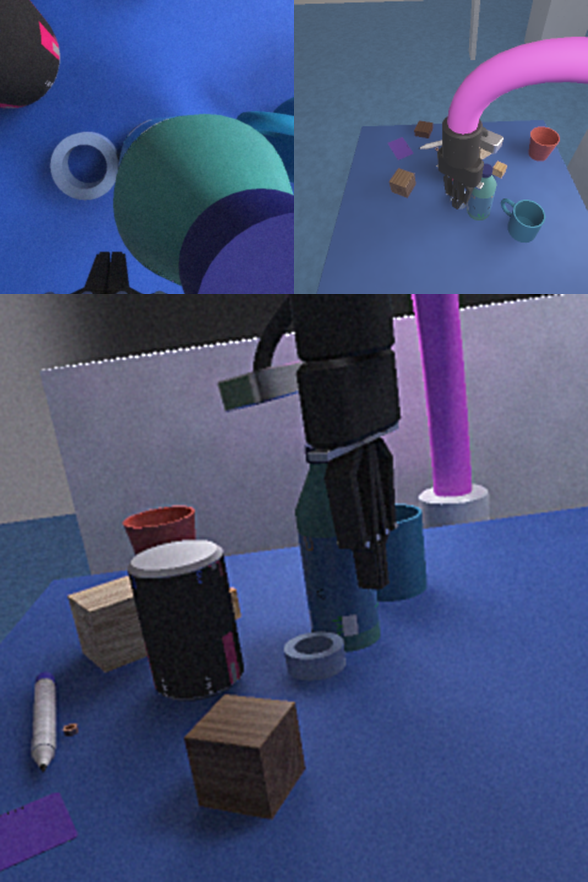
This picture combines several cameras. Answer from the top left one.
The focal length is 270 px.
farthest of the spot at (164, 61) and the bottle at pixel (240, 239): the spot at (164, 61)
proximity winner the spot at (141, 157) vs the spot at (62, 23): the spot at (141, 157)
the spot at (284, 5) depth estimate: 20.5cm
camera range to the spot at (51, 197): 20.5cm
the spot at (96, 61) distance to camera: 19.8cm
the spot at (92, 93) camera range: 20.0cm
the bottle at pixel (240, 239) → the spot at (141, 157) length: 4.7cm
